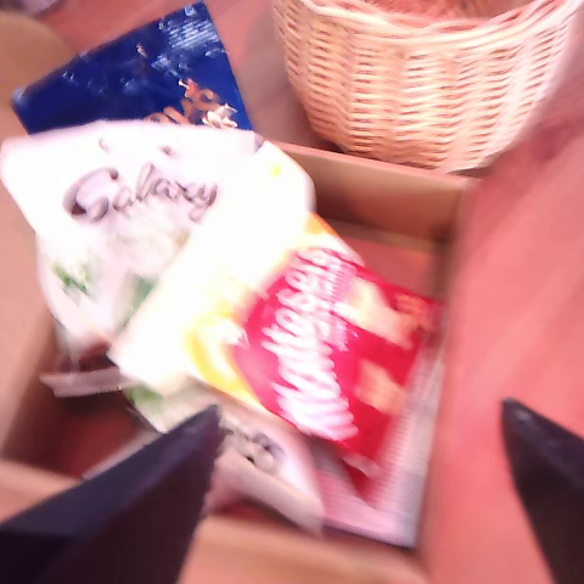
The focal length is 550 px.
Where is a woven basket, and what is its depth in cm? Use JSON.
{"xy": [428, 85], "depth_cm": 29.5}
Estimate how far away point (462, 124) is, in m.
0.317
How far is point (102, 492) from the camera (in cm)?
9.0
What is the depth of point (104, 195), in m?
0.270
